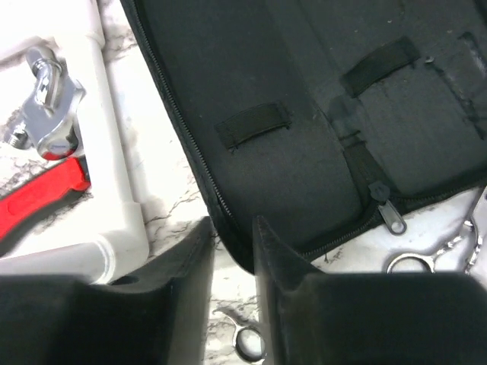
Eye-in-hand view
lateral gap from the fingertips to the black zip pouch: right 5.8 centimeters
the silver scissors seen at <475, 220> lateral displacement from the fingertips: right 13.8 centimeters
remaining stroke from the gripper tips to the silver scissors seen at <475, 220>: 1.1 centimeters
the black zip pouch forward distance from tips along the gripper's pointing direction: 6.9 centimeters
